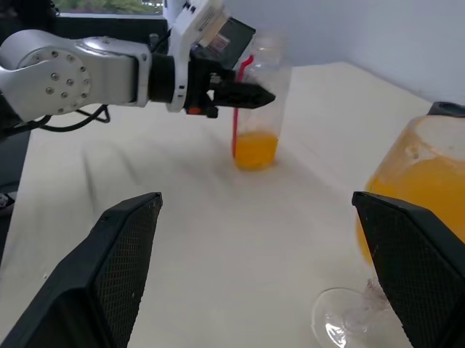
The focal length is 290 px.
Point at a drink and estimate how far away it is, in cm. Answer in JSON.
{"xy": [256, 146], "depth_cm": 38.4}
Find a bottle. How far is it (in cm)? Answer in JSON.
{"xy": [257, 127], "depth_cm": 36.4}
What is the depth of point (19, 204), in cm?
32.6
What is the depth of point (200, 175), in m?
0.384
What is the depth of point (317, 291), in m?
0.262
